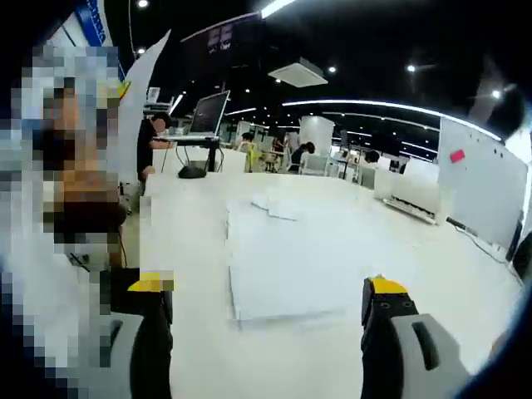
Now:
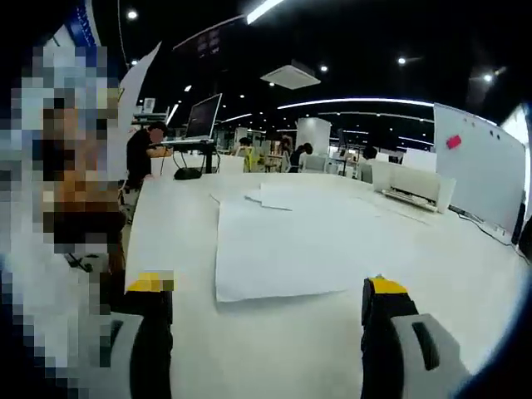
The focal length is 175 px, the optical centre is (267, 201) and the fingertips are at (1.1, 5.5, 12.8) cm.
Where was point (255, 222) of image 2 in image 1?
[262, 230]
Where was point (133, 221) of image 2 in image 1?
[138, 222]
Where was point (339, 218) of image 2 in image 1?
[342, 230]
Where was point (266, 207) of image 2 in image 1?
[273, 216]
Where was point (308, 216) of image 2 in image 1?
[314, 228]
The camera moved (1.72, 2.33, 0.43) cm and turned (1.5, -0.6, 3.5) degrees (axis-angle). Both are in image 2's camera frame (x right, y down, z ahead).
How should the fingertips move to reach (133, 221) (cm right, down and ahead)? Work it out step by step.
Same point in image 1: (138, 222)
Lens distortion: too large to triangulate
Depth ≈ 21.3 cm
Right of the camera ≈ -20.8 cm
Down from the camera ≈ 3.1 cm
Offset = (right, down, depth) − fingertips = (-20.8, 3.1, 21.3) − (1.1, 5.5, 12.8) = (-21.9, -2.4, 8.5) cm
Between the fingers? no
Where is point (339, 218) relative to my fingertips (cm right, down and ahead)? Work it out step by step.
Same point in image 1: (342, 230)
Lens distortion: too large to triangulate
Depth ≈ 31.6 cm
Right of the camera ≈ 14.0 cm
Down from the camera ≈ 3.2 cm
Offset = (right, down, depth) − fingertips = (14.0, 3.2, 31.6) − (1.1, 5.5, 12.8) = (12.9, -2.3, 18.8) cm
Between the fingers? no
